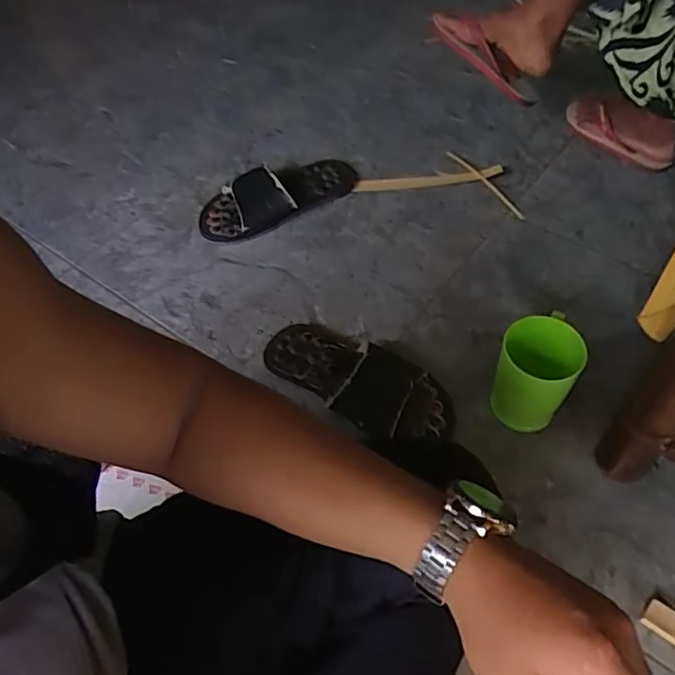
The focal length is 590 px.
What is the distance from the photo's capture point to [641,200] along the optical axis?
0.99 meters

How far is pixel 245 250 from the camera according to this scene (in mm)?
961

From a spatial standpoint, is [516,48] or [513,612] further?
[516,48]

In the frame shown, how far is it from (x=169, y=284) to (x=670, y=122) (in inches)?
33.95

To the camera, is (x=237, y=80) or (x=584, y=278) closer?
(x=584, y=278)

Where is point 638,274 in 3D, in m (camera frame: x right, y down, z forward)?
(0.458, -0.095, 0.895)

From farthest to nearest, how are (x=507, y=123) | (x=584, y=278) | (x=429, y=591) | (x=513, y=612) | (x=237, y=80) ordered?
1. (x=237, y=80)
2. (x=507, y=123)
3. (x=584, y=278)
4. (x=429, y=591)
5. (x=513, y=612)

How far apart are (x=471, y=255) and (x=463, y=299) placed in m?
0.09

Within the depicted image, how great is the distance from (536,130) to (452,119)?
162 millimetres

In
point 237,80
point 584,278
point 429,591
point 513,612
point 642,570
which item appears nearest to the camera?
point 513,612

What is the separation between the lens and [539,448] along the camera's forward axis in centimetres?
73.2

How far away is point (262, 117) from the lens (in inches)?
46.67

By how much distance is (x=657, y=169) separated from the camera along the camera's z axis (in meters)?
1.04

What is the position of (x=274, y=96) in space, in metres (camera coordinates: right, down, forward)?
(-0.128, -0.492, 1.208)

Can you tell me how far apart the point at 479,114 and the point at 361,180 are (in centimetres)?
30.0

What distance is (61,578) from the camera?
1.404 ft

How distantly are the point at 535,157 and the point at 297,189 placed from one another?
43.4 cm

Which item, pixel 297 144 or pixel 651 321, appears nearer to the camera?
pixel 651 321

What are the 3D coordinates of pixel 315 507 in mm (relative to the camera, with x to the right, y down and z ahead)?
(-14, 111, 385)

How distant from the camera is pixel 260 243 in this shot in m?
0.97

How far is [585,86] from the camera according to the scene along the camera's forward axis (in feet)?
3.71

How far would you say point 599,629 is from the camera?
29.7 cm

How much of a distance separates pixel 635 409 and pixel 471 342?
246 mm
